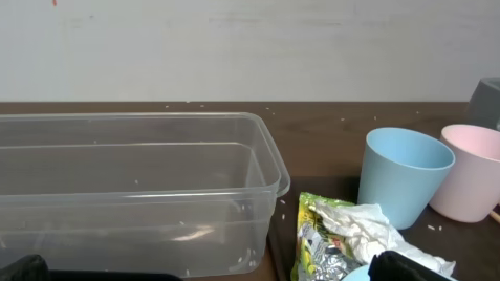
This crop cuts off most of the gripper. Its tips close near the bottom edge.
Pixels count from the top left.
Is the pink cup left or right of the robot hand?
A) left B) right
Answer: B) right
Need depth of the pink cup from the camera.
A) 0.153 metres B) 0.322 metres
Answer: B) 0.322 metres
